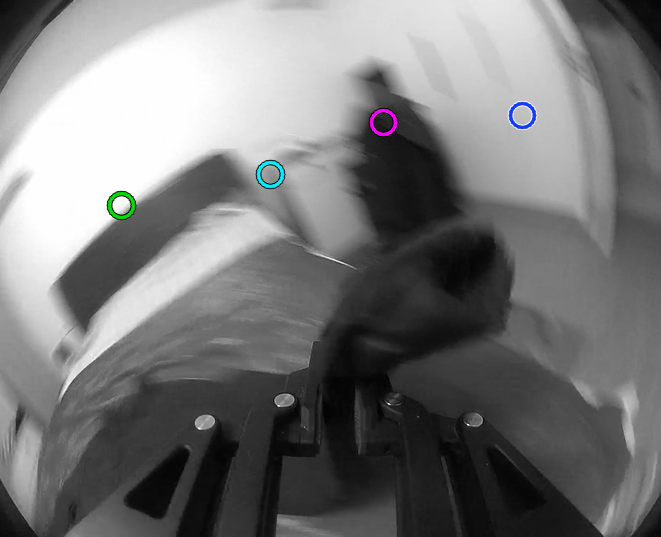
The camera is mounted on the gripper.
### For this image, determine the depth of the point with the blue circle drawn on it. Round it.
1.1 meters

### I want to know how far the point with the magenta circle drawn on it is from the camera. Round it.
1.4 meters

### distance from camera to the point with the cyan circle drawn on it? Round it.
2.0 meters

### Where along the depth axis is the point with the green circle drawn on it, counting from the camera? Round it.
1.5 meters

